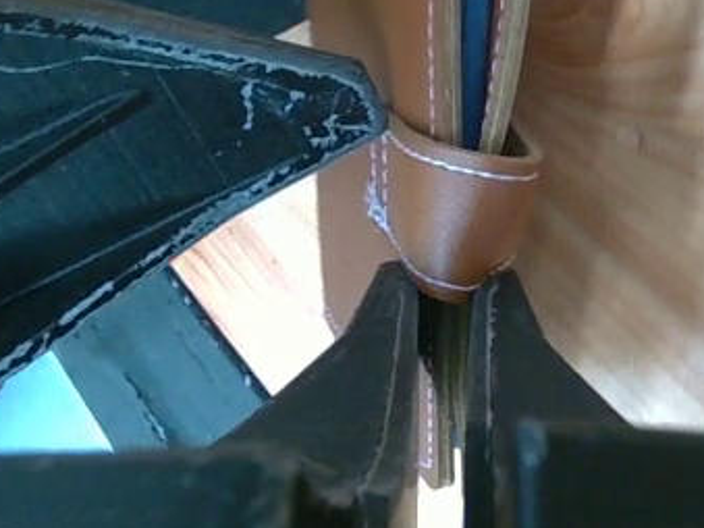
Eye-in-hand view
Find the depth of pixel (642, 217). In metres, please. Roughly 0.145 metres
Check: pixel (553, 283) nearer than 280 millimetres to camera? Yes
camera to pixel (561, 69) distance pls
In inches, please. Roughly 5.9 inches
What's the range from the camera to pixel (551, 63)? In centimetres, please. Roughly 15.0 centimetres
